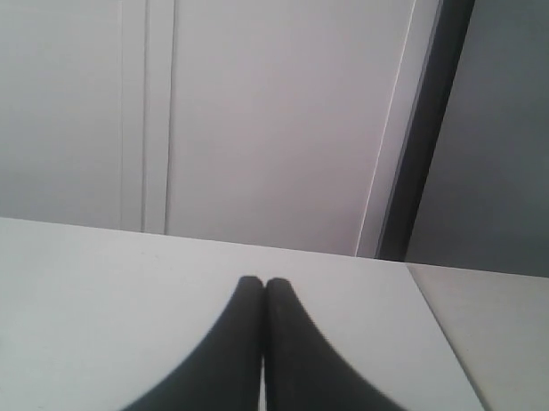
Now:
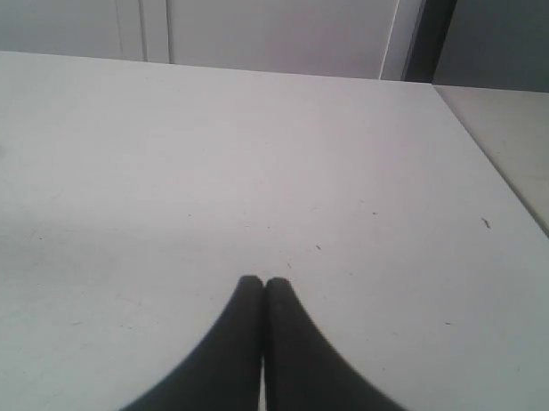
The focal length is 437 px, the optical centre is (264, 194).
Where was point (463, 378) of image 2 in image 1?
out of view
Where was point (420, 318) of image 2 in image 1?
out of view
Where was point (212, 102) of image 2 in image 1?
[200, 282]
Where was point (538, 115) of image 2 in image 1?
[503, 301]
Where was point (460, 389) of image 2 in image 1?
out of view
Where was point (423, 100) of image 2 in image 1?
[397, 282]
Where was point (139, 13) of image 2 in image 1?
[141, 168]
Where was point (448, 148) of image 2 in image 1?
[418, 342]
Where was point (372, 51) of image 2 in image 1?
[352, 207]
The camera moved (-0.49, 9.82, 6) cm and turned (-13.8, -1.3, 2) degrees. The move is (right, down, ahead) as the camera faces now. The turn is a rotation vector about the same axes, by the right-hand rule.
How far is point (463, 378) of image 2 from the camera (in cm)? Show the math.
In image 1: out of view, so can't triangulate
Depth ≈ 28.7 cm
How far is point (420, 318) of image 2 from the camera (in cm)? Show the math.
In image 1: out of view, so can't triangulate
Depth ≈ 32.3 cm
